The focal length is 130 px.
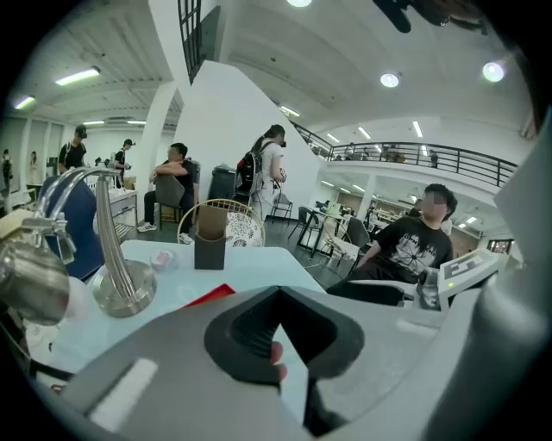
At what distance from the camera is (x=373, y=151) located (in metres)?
3.901

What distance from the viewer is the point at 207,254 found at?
31.0 cm

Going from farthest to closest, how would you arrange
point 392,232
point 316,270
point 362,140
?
1. point 362,140
2. point 316,270
3. point 392,232

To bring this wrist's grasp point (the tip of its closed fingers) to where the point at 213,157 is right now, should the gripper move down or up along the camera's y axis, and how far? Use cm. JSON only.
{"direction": "up", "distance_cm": 141.5}

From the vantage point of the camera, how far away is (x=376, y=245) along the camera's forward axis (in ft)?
2.733

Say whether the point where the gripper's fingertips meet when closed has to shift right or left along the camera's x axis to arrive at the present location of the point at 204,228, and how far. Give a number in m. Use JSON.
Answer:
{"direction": "left", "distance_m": 0.210}

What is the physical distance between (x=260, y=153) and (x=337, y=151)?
5.238 metres

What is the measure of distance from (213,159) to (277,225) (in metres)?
2.062

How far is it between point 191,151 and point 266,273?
9.729 ft

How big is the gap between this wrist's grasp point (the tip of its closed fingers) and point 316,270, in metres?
1.734

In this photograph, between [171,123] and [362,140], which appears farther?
[362,140]

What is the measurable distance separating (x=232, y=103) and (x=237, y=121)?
455 mm

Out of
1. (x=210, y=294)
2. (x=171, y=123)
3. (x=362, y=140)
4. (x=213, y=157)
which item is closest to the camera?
(x=210, y=294)

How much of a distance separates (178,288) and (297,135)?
3789mm

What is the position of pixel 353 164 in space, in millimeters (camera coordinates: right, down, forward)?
(2658, -2032, 3981)

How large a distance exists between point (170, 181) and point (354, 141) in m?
6.767

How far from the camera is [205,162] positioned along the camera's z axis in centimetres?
237.4

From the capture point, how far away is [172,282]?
0.238 m

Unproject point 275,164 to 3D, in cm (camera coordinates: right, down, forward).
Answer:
(-1.6, -51.6, 112.3)

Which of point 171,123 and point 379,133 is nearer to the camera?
point 171,123

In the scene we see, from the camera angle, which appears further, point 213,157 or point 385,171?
point 385,171

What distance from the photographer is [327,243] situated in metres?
1.404

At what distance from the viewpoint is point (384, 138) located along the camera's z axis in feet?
12.308

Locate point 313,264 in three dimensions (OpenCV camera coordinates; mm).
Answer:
(520, 623, 1791)

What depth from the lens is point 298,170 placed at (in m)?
3.374

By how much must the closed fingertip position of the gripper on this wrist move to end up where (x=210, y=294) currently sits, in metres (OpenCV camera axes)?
(-0.150, 0.102, 0.131)

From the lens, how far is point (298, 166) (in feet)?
10.960
